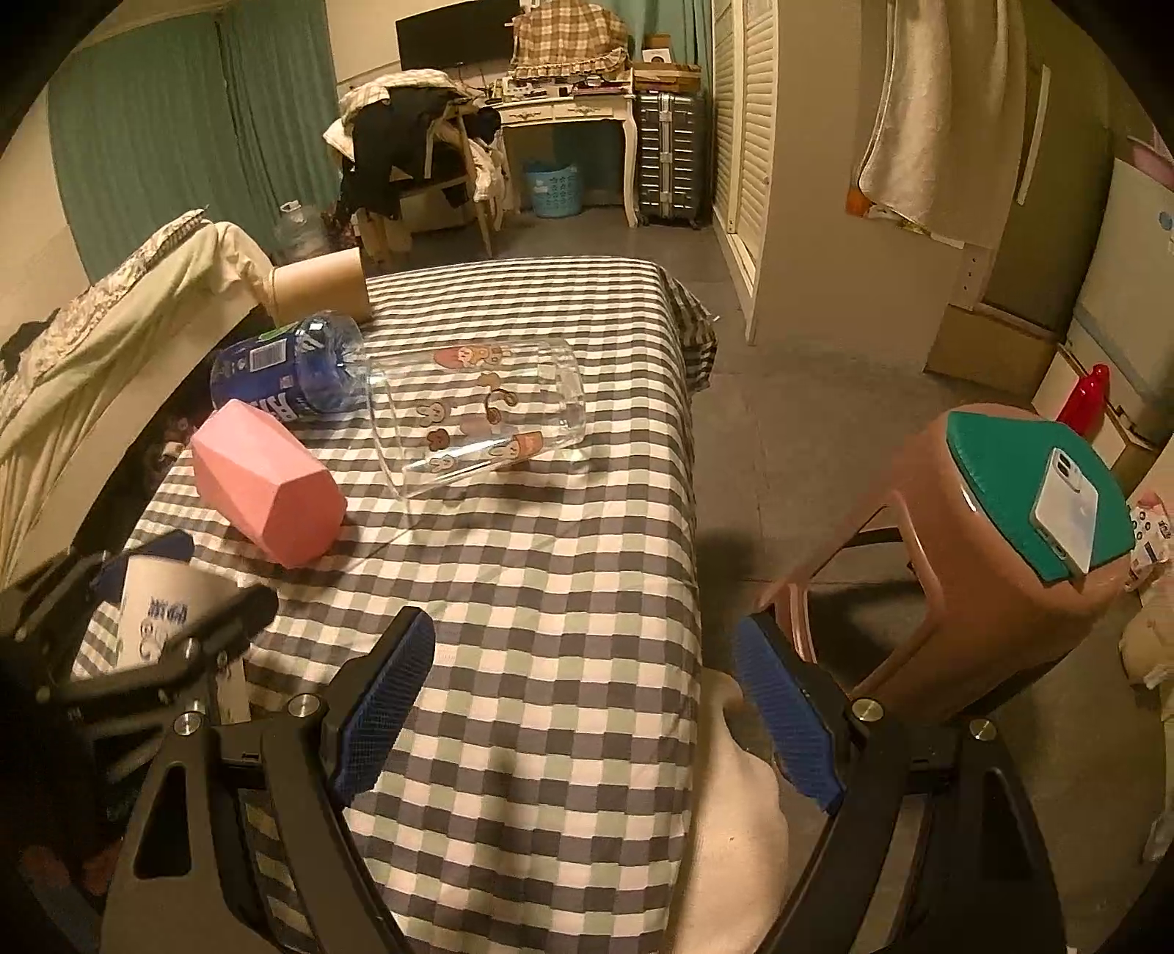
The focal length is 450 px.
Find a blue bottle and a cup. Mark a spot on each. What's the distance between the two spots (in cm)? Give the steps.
Blue bottle: at (303, 369), depth ≈ 23.4 cm
Cup: at (458, 409), depth ≈ 18.3 cm
Difference in the image plane ≈ 12.9 cm
Depth difference = 23.4 − 18.3 = 5.1 cm
Distance = √(difference in the image plane² + depth difference²) = √(12.9² + 5.1²) = 13.9 cm
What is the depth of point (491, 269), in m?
0.412
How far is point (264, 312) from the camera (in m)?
1.251
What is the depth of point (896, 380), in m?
1.075
